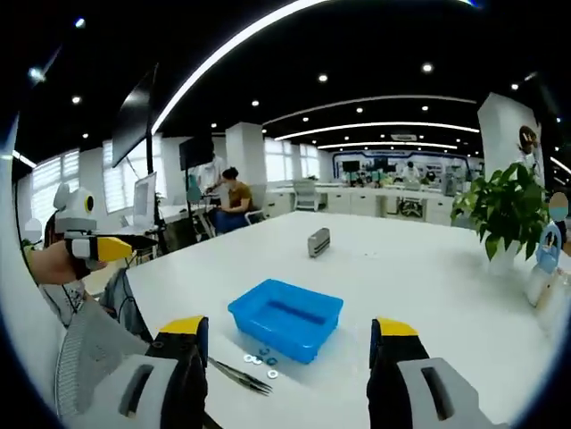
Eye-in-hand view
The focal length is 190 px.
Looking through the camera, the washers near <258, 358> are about 23.7 cm away.
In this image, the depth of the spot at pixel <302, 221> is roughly 107.7 cm.
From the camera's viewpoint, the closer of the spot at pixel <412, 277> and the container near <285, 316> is the container near <285, 316>.
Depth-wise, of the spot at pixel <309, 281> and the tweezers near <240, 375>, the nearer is the tweezers near <240, 375>.
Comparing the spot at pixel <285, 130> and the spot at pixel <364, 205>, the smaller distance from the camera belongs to the spot at pixel <364, 205>.
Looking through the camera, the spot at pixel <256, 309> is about 34.4 cm away.
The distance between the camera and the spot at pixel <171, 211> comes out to 225.2 cm.
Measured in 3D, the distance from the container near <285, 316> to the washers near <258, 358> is 10.8 cm.
